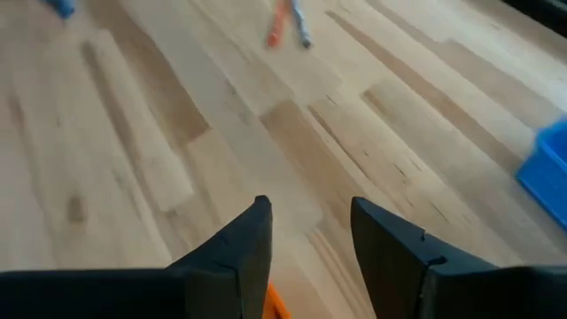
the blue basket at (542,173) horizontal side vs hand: right
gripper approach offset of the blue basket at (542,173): 81 mm
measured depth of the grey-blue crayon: 324 mm
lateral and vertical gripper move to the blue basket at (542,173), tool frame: right: 160 mm, down: 21 mm
